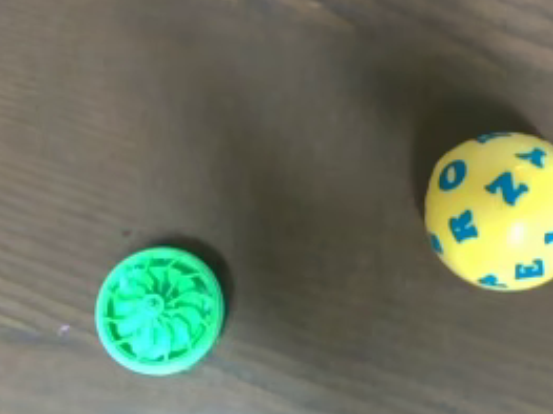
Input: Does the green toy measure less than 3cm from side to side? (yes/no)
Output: No.
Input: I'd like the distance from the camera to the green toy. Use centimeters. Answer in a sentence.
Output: The green toy has a depth from the camera of 27.6cm.
